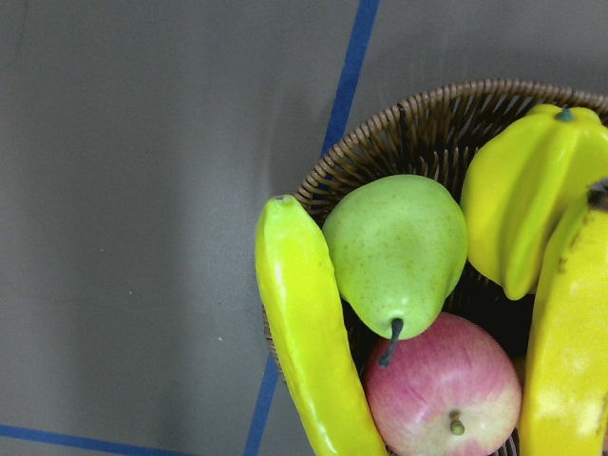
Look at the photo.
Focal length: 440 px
[INFO] the banana seen at (304, 332) distance from viewpoint (cm): 19.8
[INFO] the red apple seen at (446, 389) camera distance (cm): 20.9
[INFO] camera range to the ribbed yellow fruit seen at (527, 199) (cm): 18.6
[INFO] 3D distance between the ribbed yellow fruit seen at (527, 199) and the banana seen at (304, 332) (cm): 11.3
[INFO] sensor-to-point at (197, 98) distance (cm): 23.7
[INFO] point-to-point distance the green pear seen at (394, 252)–the red apple seen at (446, 389) (cm): 7.6
[INFO] lens-to-point at (145, 195) distance (cm): 25.3
[INFO] the green pear seen at (394, 252) depth value (cm): 18.9
